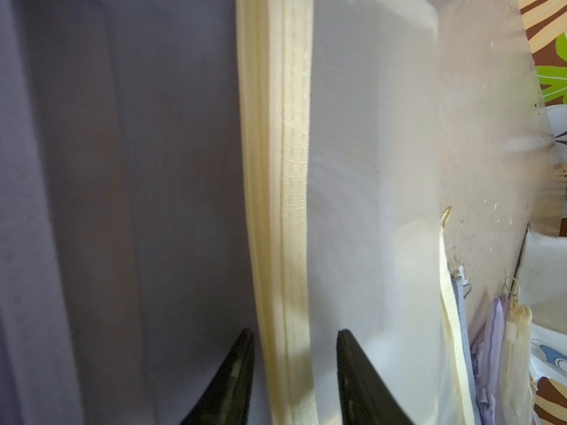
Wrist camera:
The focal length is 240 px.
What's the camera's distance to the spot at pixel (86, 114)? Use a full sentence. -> In camera coordinates, the spot at pixel (86, 114) has a depth of 7.1 centimetres.
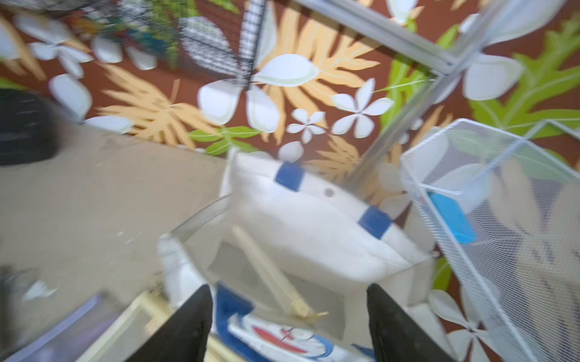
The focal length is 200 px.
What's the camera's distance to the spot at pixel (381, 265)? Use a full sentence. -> In camera coordinates, the spot at pixel (381, 265) has a depth of 31.4 centimetres.
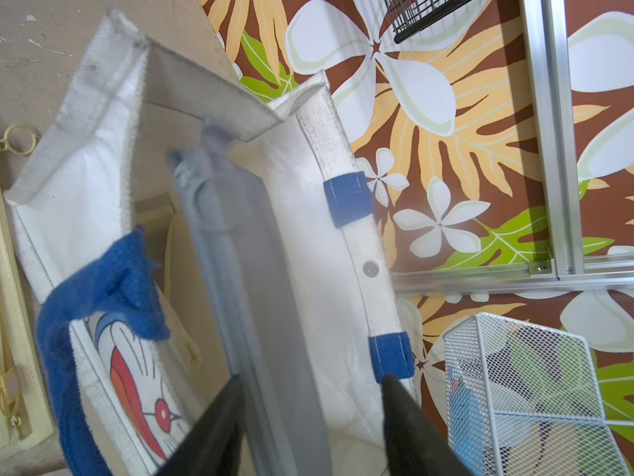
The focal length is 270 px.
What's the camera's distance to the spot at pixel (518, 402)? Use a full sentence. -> In camera coordinates, the spot at pixel (518, 402) has a depth of 31.2 centimetres.
